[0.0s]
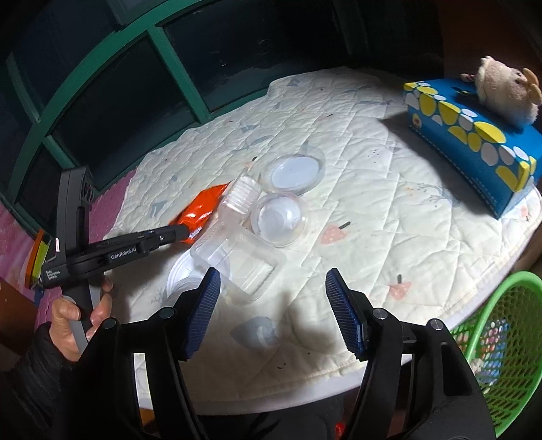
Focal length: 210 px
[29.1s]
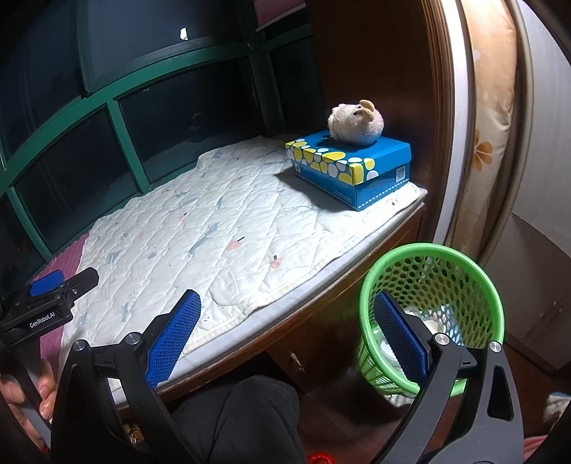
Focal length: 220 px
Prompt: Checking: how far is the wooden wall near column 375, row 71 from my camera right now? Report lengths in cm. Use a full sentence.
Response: The wooden wall near column 375, row 71 has a depth from the camera of 32.4 cm.

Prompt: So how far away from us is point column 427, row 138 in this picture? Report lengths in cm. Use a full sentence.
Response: Seen from the camera, point column 427, row 138 lies at a depth of 32.0 cm.

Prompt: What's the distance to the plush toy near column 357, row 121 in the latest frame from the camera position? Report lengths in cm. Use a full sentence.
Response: Along the camera's viewing axis, the plush toy near column 357, row 121 in the latest frame is 31.7 cm out.

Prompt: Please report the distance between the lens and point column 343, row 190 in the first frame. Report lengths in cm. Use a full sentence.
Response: Relative to the camera, point column 343, row 190 in the first frame sits at a depth of 24.8 cm.

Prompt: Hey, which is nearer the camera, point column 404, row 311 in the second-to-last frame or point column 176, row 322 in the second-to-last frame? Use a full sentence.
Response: Of point column 404, row 311 in the second-to-last frame and point column 176, row 322 in the second-to-last frame, the shallower in depth is point column 176, row 322 in the second-to-last frame.

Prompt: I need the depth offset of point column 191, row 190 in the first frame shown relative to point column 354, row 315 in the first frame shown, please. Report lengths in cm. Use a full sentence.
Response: Seen from the camera, point column 191, row 190 in the first frame shown lies further off than point column 354, row 315 in the first frame shown by about 30.2 cm.

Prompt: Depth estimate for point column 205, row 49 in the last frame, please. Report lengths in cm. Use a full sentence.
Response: Point column 205, row 49 in the last frame has a depth from the camera of 58.7 cm.

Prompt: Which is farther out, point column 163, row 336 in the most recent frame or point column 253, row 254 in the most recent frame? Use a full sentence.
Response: As for point column 163, row 336 in the most recent frame and point column 253, row 254 in the most recent frame, the farther away is point column 253, row 254 in the most recent frame.

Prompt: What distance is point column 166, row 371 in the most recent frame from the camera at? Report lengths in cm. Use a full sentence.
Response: By my estimate, point column 166, row 371 in the most recent frame is 6.5 cm from the camera.

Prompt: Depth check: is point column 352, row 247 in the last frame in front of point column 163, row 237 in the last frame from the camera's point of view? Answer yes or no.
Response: Yes.

